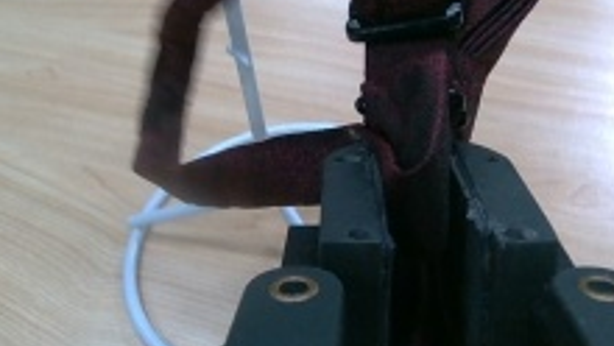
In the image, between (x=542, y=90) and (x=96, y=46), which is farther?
(x=96, y=46)

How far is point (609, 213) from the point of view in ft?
0.796

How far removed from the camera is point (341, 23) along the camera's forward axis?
1.187 feet

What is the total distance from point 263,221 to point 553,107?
0.500ft

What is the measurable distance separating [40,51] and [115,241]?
0.174 meters

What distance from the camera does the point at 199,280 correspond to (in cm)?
24.9

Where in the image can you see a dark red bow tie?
[431,9]

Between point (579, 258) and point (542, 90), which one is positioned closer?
point (579, 258)

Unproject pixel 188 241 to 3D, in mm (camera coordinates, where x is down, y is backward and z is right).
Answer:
(29, -264, -49)

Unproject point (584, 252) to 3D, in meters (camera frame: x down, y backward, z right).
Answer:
(0.032, -0.232, 0.111)

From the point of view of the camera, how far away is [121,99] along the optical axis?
0.339 meters

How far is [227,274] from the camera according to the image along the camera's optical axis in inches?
9.80

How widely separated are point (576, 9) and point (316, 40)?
0.509 ft

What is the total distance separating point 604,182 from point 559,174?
19 mm

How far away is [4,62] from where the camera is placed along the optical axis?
379 millimetres

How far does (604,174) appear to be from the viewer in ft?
0.845

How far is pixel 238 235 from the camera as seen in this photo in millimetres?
262

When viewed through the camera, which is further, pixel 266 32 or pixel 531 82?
pixel 266 32
